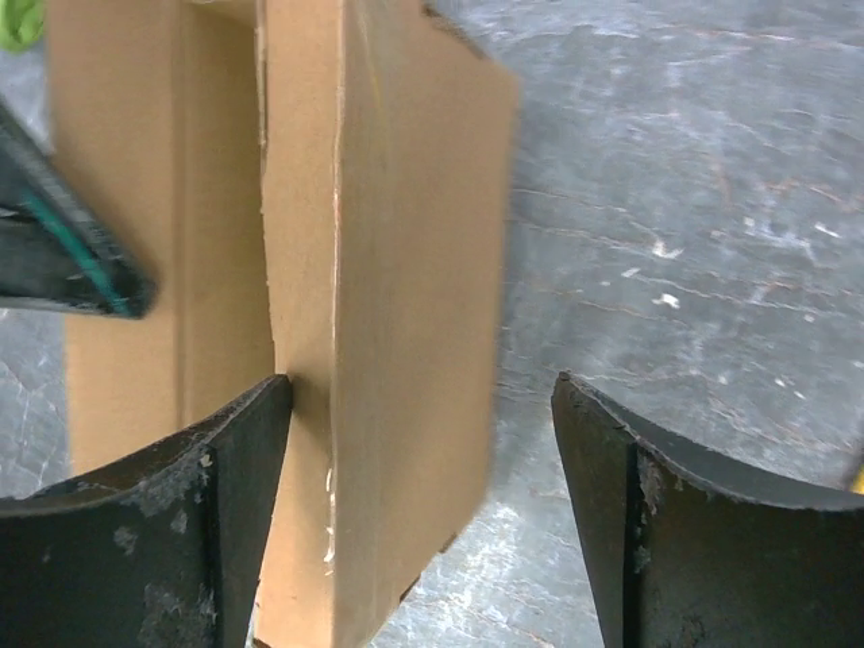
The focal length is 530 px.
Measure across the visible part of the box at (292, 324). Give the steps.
Physical span ≈ 17.0 cm
Endpoints: (68, 324), (496, 324)
Span in the image = 496 − 68 = 428 px
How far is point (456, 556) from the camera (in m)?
0.28
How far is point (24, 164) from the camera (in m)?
0.12
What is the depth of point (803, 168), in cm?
24.4
